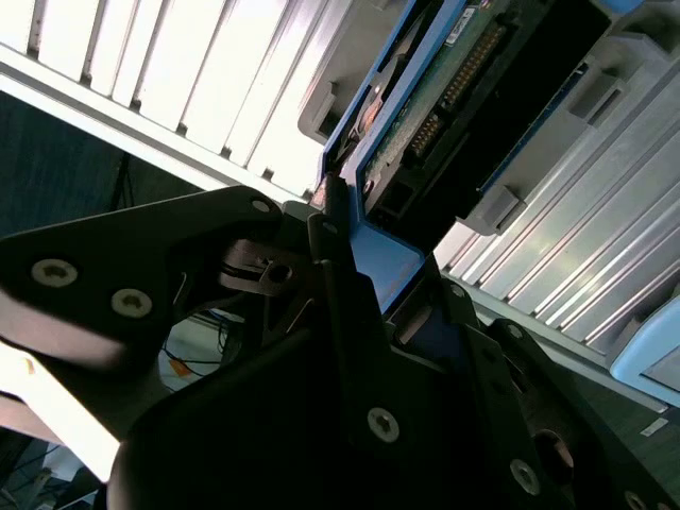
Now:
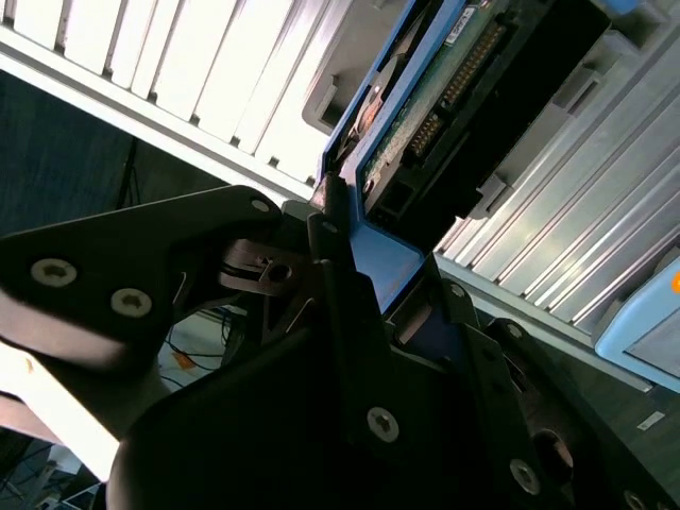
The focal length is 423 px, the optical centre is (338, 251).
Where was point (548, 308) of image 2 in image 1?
[560, 327]
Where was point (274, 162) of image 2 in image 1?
[268, 174]
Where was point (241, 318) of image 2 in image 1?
[238, 325]
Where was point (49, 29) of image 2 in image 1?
[21, 32]
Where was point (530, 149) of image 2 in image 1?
[545, 161]
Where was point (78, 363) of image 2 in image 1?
on the gripper
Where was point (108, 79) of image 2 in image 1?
[87, 85]
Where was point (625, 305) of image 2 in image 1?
[643, 326]
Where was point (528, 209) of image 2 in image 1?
[541, 225]
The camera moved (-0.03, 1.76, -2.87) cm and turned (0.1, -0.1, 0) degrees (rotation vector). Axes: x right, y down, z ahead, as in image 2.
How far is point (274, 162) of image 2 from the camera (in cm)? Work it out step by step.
In image 1: (268, 174)
Lens distortion: small
With the camera's turn undone = (268, 174) rotated by (-0.1, 0.1, 0) degrees = (269, 175)
Parallax in y = 175 - 162 = 13 px
Pixels from centre = 175 - 251 = -76 px
Depth = (focal length * move down - pixels from centre * move ahead) / parallax = (423 * 1.76 - (-76) * (-2.87)) / 13 = (744.48 - 218.12) / 13 = 526.36 / 13 = 40.5 cm
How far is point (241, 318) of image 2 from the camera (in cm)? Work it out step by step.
In image 1: (238, 325)
Lens distortion: small
With the camera's turn undone = (238, 325) rotated by (-0.1, 0.1, 0) degrees = (239, 326)
Parallax in y = 326 - 318 = 8 px, too small to triangulate
Depth: about 126.7 cm
